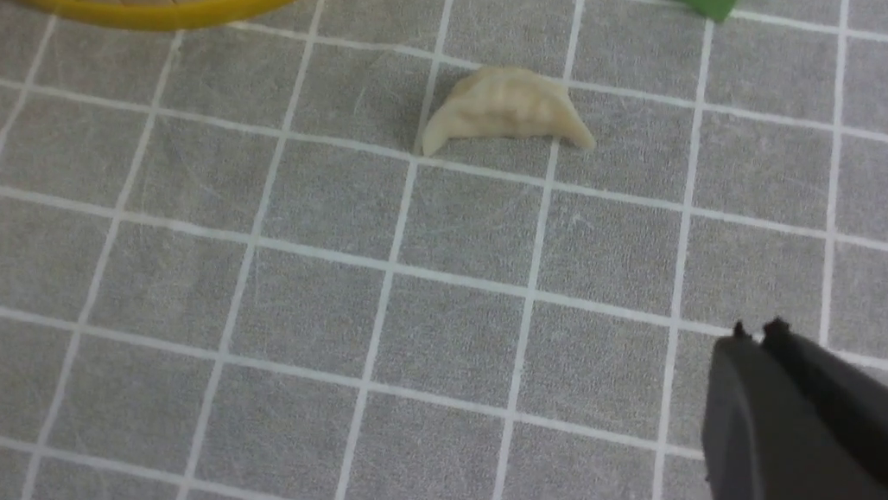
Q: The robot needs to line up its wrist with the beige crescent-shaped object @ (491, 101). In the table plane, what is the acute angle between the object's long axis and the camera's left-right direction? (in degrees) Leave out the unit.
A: 2
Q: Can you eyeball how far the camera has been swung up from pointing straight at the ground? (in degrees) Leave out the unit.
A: 14
